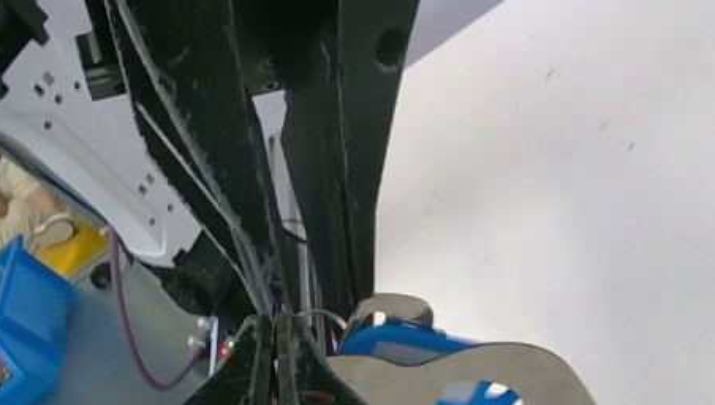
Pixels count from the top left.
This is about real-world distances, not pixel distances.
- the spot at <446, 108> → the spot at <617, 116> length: 182 mm
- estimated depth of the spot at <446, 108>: 690 mm
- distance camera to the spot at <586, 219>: 502 mm
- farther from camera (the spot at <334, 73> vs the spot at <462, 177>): The spot at <462, 177>
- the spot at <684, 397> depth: 383 mm
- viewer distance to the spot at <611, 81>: 576 mm
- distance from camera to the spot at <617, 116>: 548 mm
